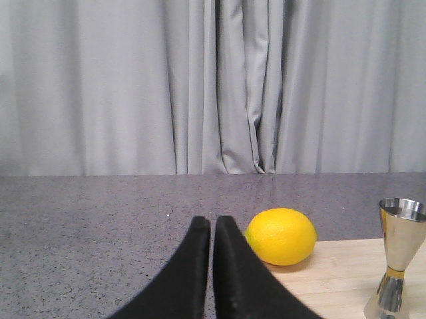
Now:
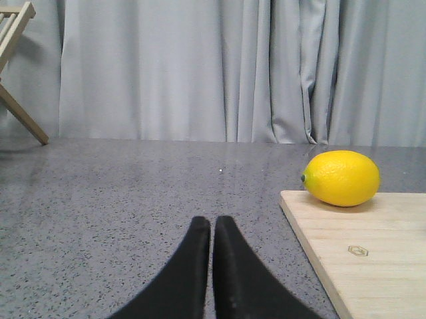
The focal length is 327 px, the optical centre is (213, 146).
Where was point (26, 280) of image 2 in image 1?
out of view
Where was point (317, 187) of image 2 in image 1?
[257, 250]
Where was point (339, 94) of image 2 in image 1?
[284, 126]
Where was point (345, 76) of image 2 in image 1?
[289, 109]
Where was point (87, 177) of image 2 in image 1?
[22, 235]
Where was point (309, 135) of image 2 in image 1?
[257, 165]
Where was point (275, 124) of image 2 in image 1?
[224, 155]
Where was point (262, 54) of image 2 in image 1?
[209, 89]
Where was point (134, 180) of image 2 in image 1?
[74, 236]
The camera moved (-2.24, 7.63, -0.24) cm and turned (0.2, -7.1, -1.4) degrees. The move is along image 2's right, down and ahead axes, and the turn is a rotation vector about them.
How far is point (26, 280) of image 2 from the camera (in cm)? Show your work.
Same point in image 1: out of view, so can't triangulate
Depth: about 27.9 cm
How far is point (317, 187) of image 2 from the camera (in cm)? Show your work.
Same point in image 1: (257, 250)
Lens distortion: small
With the camera's turn undone = (257, 250) rotated by (-0.2, 7.1, 1.4) degrees = (297, 255)
Disparity in y = 255 - 187 = 68 px
Pixels from centre = 255 - 146 = 109 px
Depth = (focal length * move down - pixels from centre * move ahead) / disparity = (327 * 7.63 - 109 * (-0.24)) / 68 = (2495.01 - (-26.16)) / 68 = 2521.17 / 68 = 37.1 cm
